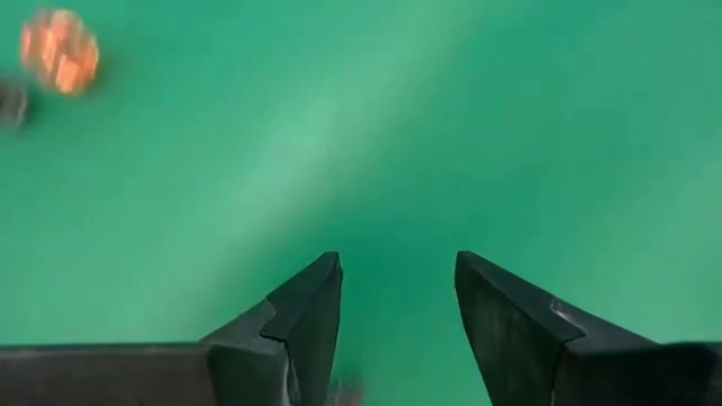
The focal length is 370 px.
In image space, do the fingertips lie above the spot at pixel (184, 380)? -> Yes
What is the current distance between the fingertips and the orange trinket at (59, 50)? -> About 15.4 cm
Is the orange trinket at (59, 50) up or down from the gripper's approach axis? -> Up
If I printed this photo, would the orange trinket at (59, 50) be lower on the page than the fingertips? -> No
